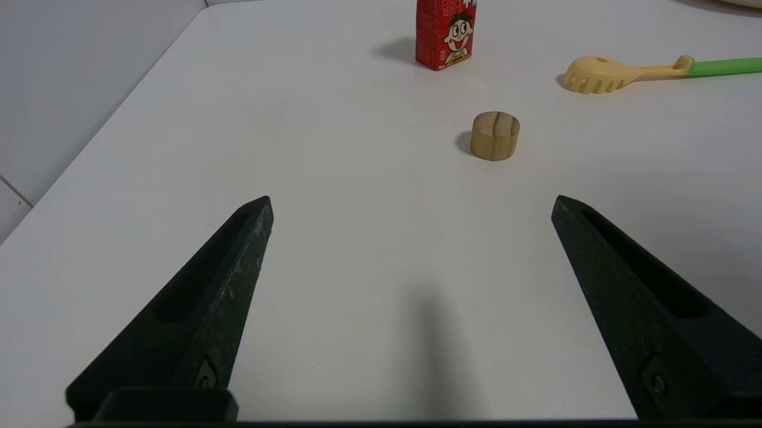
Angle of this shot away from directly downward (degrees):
42°
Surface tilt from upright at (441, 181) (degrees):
90°
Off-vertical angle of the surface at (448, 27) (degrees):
3°
